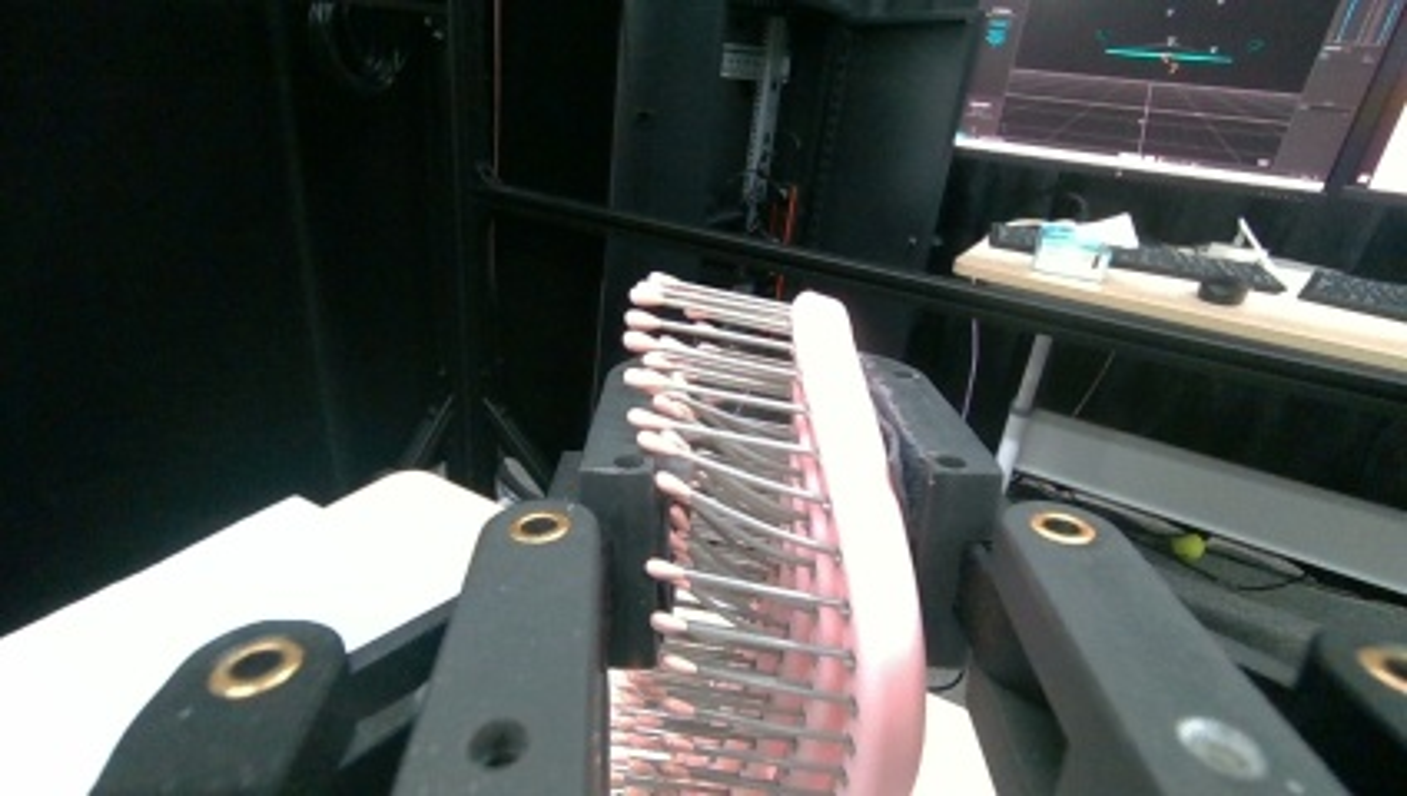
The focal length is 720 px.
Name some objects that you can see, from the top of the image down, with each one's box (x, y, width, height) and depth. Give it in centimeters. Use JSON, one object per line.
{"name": "computer monitor", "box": [956, 0, 451, 192], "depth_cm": 116.7}
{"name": "black keyboard", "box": [989, 226, 295, 66], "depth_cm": 115.5}
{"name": "wooden desk", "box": [956, 242, 451, 133], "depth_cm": 94.1}
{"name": "black keyboard", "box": [1297, 269, 110, 53], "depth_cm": 109.5}
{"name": "computer mouse", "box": [1198, 275, 53, 30], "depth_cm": 98.5}

